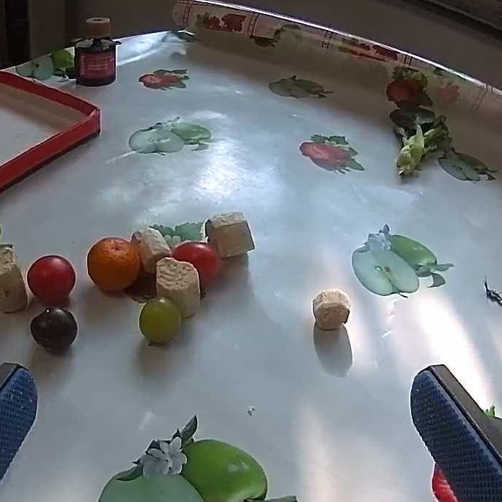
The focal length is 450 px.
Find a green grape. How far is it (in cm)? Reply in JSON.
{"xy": [158, 316], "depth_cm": 26.8}
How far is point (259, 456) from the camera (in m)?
0.227
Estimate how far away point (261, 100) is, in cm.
58.9
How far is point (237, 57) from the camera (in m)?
0.723
